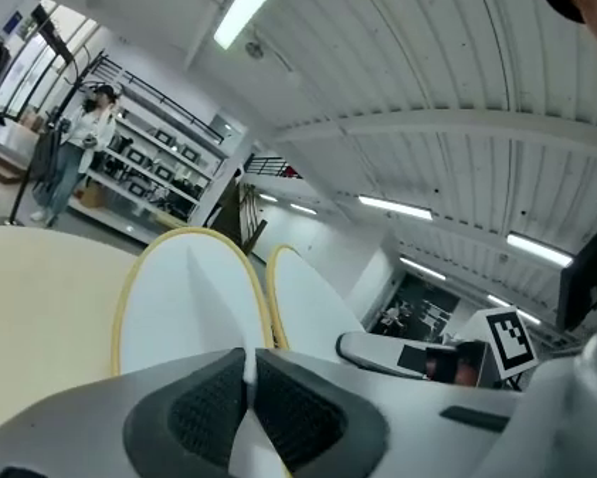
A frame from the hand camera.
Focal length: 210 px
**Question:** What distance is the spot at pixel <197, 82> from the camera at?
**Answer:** Its depth is about 277 cm.

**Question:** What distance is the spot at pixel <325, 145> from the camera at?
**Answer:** Its depth is about 354 cm.

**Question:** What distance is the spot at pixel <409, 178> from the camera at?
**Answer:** Its depth is about 309 cm.

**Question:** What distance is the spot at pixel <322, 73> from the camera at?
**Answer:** Its depth is about 208 cm.

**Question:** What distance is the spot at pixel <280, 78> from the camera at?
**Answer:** Its depth is about 245 cm.

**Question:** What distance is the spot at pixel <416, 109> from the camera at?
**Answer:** Its depth is about 193 cm.

